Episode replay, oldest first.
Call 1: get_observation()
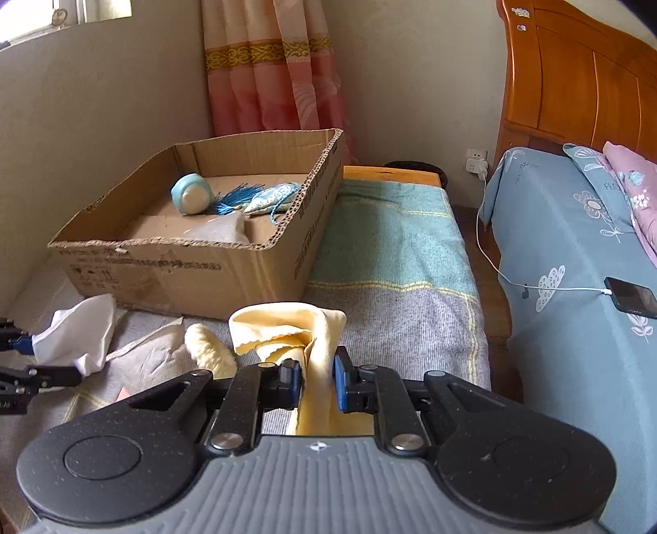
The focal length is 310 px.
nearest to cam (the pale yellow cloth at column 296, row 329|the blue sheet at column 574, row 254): The pale yellow cloth
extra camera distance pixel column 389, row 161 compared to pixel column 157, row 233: 855 mm
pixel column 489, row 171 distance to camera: 1049 mm
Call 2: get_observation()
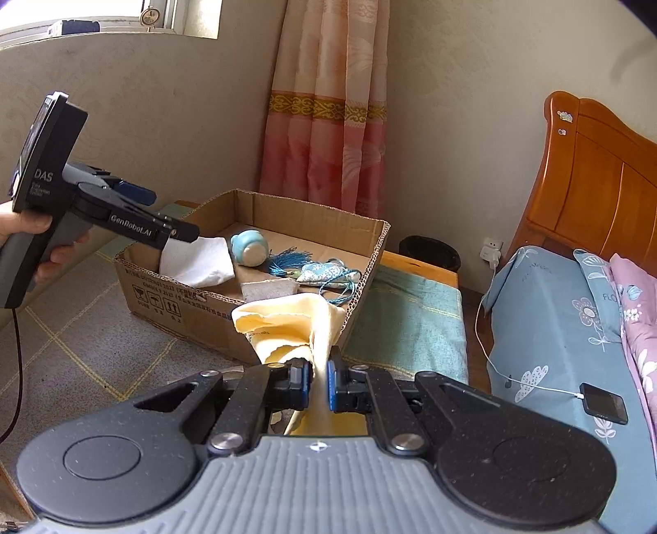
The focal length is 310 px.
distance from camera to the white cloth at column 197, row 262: 378 mm
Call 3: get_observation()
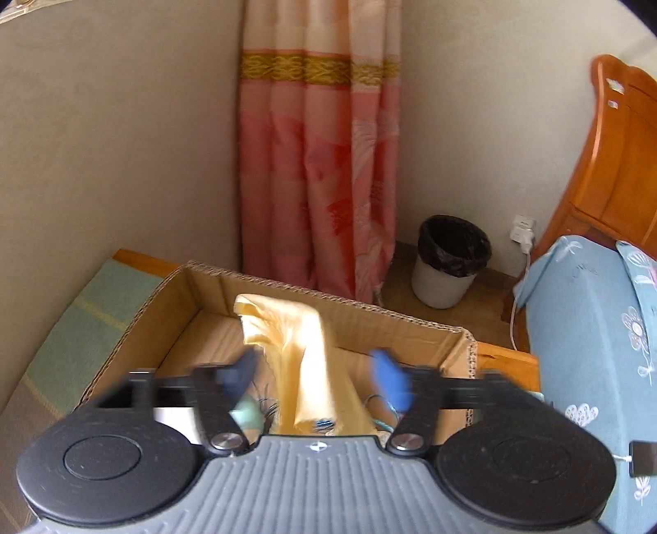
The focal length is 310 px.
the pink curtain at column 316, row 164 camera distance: 617 mm
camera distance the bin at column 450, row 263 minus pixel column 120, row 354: 680 mm
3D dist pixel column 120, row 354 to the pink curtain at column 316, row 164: 542 mm
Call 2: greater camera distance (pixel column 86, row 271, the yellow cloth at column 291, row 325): Pixel column 86, row 271
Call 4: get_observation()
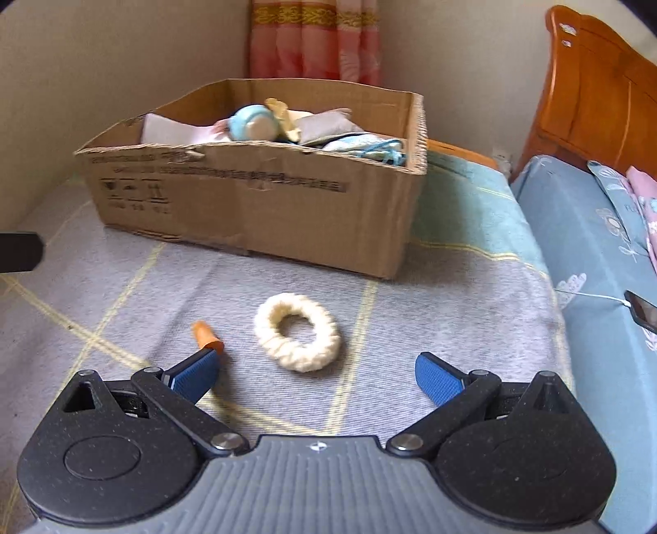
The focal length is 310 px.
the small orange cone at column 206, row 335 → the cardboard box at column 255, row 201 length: 79 mm
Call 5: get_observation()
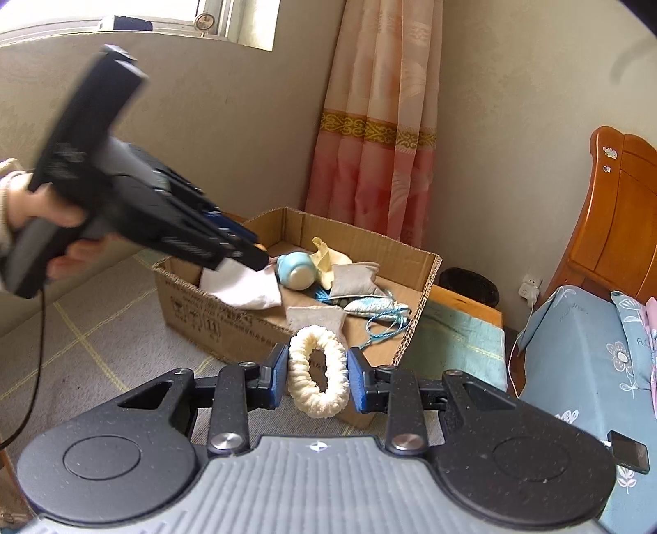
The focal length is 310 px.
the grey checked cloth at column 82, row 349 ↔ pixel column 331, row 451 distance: 353 mm
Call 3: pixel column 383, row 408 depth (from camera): 237 mm
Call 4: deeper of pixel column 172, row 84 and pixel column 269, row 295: Pixel column 172, row 84
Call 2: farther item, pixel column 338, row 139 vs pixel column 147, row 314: Pixel column 338, row 139
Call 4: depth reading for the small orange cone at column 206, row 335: 154 mm
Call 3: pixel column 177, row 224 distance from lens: 517 mm
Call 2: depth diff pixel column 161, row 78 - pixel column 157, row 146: -73 mm
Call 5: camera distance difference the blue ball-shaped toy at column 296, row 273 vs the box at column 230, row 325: 104 mm
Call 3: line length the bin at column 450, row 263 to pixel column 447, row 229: 191 mm
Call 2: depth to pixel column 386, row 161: 1146 mm
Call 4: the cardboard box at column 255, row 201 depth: 168 mm
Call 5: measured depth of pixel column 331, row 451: 52 mm
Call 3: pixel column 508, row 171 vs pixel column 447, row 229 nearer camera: Pixel column 508, row 171
